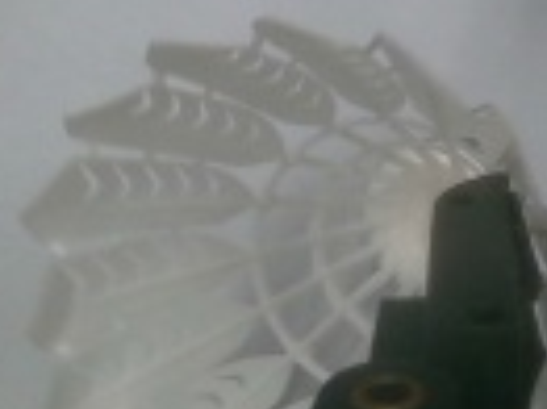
1. How far does the camera sit from the white shuttlecock near (244,214)? Measure in mm. No need to be exact. Reply in plain English.
About 151 millimeters from the camera.
2. How far does the camera sit from the point at (173,173)? Measure in mm. No need to be exact. Reply in plain English.
About 157 millimeters from the camera.
3. How far does the camera sit from the point at (27,340)? Measure in mm. No need to be exact. Reply in plain English.
About 144 millimeters from the camera.
4. How far does the camera sit from the point at (169,14)? Measure in mm. No need to be exact. Reply in plain English.
About 178 millimeters from the camera.
5. How far does the camera sit from the point at (164,214)? Measure in mm. No need to be exact. Reply in plain English.
About 153 millimeters from the camera.
6. How far does the camera sit from the point at (85,323)? Measure in mm. No need to be exact. Reply in plain English.
About 142 millimeters from the camera.
7. Less than 300 millimeters from the camera: is that where the point at (131,231) is? Reply YES or NO.
YES
